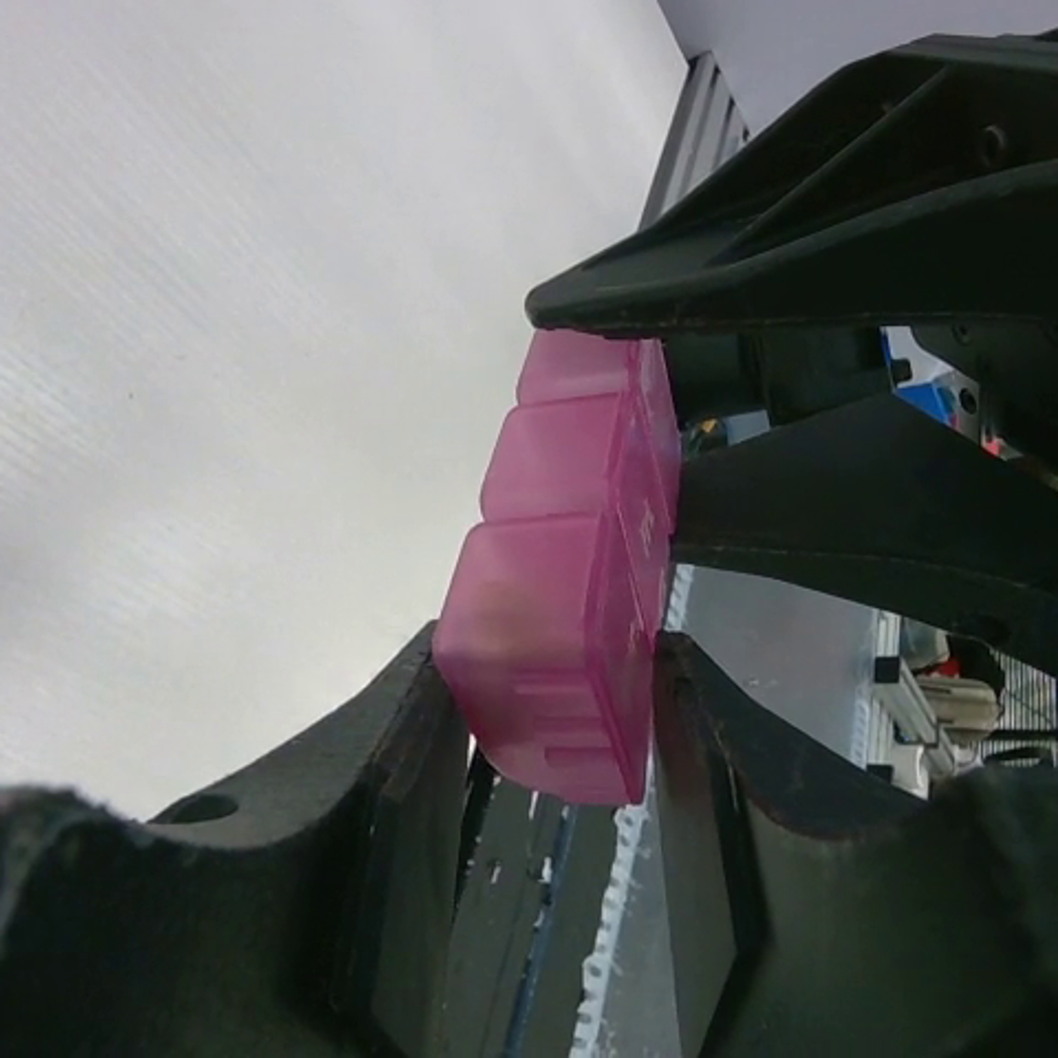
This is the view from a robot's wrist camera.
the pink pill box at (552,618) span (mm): 77
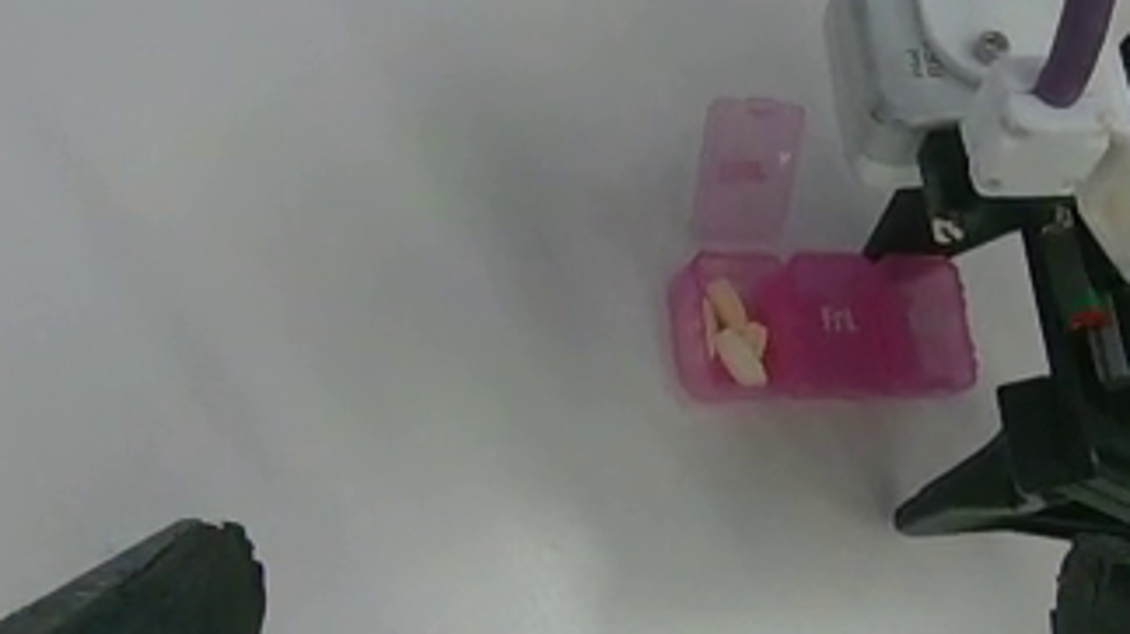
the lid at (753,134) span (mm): 40
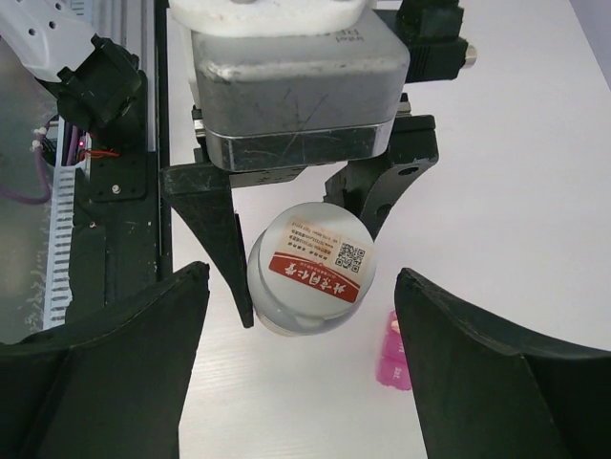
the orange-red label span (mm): 29
